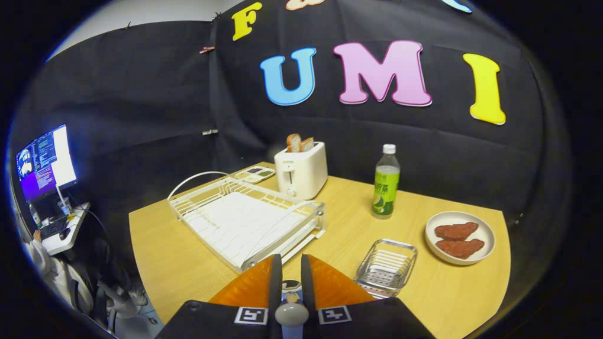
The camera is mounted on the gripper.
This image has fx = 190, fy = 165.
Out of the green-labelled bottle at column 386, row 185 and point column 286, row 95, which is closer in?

green-labelled bottle at column 386, row 185

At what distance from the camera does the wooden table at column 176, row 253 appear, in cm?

36.5

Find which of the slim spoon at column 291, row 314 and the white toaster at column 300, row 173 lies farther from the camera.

white toaster

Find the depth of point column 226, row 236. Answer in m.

0.430

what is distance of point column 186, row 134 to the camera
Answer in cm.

96.8

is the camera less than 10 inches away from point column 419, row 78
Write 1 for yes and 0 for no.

0

